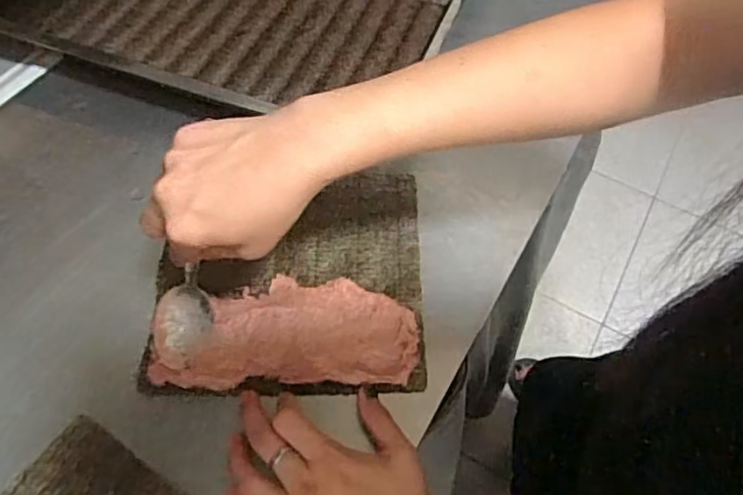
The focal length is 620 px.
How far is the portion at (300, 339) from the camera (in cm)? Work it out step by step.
Endpoints: (151, 338), (419, 329)
Actual size ≈ 19.8 cm
Size in the image = sqrt((419 - 151)^2 + (338 - 329)^2) = 268 px
Depth = focal length * actual size / size in the image = 620 * 19.8 / 268 = 45.8 cm
